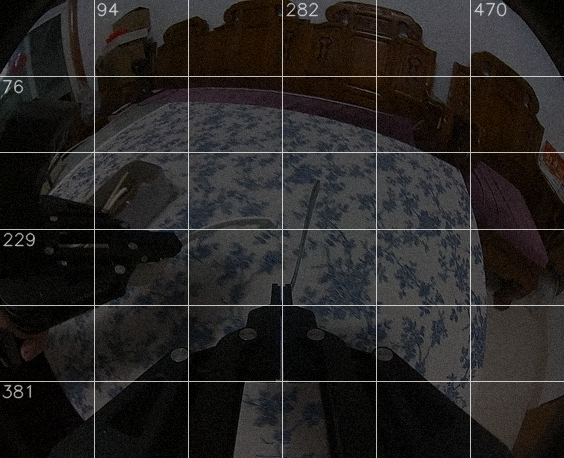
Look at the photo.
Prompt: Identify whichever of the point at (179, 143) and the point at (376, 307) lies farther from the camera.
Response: The point at (179, 143)

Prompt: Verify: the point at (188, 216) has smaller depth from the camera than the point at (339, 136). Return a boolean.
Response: True

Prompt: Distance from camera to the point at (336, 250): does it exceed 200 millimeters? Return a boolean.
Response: True

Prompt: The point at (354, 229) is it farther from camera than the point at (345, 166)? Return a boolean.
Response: False

